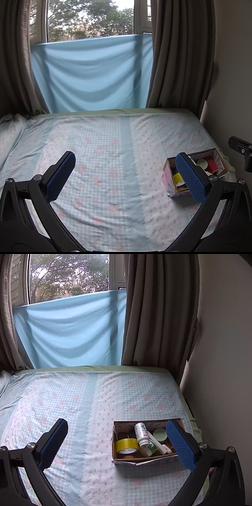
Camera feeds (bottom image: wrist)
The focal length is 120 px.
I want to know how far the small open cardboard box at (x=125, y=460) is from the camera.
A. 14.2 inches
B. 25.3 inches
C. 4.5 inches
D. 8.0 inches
A. 14.2 inches
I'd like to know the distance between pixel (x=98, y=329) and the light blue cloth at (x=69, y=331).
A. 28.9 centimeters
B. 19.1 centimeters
A. 28.9 centimeters
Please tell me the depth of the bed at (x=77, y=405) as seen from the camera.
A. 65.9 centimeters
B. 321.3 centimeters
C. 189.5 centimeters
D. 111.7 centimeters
A. 65.9 centimeters
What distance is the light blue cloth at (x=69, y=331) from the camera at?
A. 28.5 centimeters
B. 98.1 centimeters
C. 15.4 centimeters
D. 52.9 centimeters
B. 98.1 centimeters
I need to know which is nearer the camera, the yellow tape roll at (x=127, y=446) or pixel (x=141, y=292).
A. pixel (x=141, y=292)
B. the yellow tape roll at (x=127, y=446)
B. the yellow tape roll at (x=127, y=446)
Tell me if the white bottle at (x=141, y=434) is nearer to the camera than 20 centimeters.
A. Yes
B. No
B. No
